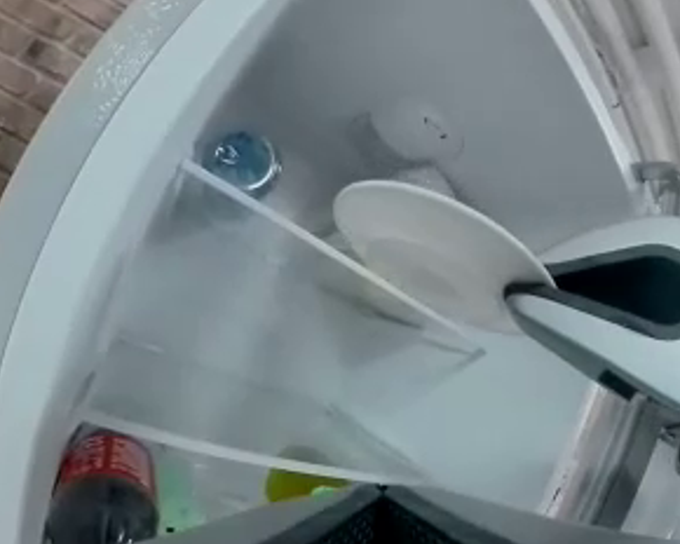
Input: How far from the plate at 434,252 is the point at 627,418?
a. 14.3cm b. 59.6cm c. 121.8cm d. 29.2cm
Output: d
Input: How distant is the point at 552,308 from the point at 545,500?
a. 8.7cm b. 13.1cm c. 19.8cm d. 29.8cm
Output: d
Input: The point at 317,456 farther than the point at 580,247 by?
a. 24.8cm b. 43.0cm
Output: b
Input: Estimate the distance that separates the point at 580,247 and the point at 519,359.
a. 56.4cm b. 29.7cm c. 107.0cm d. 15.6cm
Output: b
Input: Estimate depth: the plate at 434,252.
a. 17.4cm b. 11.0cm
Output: a
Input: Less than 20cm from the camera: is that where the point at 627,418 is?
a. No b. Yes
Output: a
